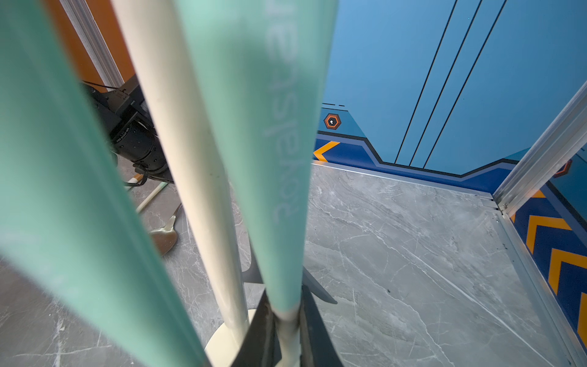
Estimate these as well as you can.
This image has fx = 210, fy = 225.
range to point (331, 159) ... 642 mm
point (385, 146) camera depth ... 565 mm
sensor-to-point (476, 303) distance ... 340 mm
point (518, 98) camera range ... 419 mm
camera depth of point (435, 169) ... 560 mm
Distance (point (504, 329), point (346, 245)) ... 252 mm
